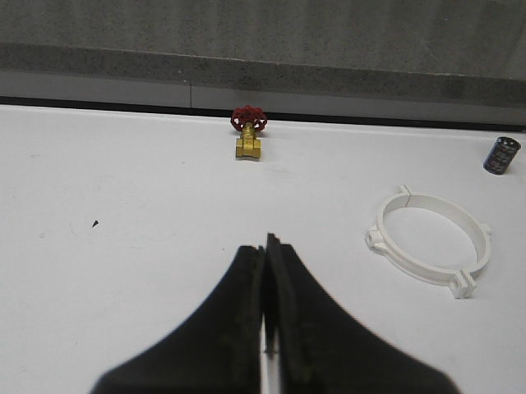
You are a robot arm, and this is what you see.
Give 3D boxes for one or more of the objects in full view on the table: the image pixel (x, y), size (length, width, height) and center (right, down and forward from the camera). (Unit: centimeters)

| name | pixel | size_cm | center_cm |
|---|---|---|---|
| white plastic ring | [461, 283] | [12.9, 12.1, 2.0] | [18.9, 4.2, 45.9] |

